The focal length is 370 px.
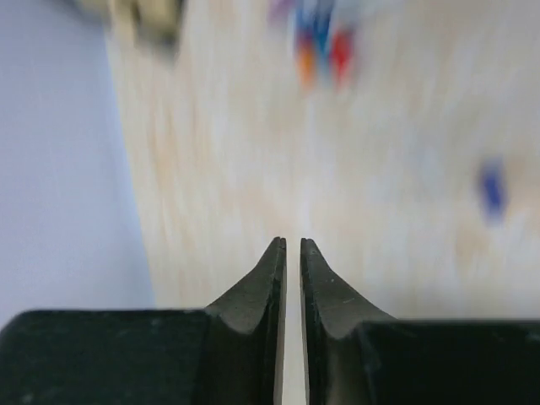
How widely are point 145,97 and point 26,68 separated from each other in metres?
0.16

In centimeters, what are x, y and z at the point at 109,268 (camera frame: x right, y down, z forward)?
(-23.8, 9.9, 55.7)

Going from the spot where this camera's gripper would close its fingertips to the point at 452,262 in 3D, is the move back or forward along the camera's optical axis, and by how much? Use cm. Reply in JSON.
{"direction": "forward", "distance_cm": 10.0}

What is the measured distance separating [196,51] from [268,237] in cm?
21.2

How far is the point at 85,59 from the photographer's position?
545 mm

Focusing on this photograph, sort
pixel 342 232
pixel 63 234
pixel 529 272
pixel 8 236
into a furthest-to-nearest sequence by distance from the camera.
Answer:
pixel 63 234
pixel 8 236
pixel 342 232
pixel 529 272

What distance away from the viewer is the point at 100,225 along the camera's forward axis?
0.55m

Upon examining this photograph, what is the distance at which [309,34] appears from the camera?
11.57 inches

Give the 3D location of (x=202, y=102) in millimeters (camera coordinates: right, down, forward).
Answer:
(-73, -109, 402)

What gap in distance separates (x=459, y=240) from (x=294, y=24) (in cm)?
21.6

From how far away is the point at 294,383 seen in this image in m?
0.33

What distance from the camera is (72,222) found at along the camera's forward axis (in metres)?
0.53

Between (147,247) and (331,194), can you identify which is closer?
(331,194)

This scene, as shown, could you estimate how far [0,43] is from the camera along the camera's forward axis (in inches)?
18.68

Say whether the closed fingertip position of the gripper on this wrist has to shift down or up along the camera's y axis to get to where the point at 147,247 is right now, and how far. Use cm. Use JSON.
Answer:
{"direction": "down", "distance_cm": 4.7}

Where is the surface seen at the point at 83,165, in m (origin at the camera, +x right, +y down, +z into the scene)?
(-0.266, -0.053, 0.539)

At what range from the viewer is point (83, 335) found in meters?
0.03

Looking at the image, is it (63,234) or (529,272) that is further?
(63,234)

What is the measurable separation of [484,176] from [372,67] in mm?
111

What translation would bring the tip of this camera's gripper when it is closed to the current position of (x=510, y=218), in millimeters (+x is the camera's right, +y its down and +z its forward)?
(142, -9, 71)

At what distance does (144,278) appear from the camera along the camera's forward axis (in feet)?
1.89

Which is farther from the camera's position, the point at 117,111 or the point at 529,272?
the point at 117,111

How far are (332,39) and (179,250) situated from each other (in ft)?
1.08

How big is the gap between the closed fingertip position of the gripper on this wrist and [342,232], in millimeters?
168

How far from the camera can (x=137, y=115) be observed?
500 mm

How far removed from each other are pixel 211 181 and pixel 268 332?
1.147 ft

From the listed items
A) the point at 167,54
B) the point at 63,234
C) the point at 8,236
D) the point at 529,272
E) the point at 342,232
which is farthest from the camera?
the point at 63,234
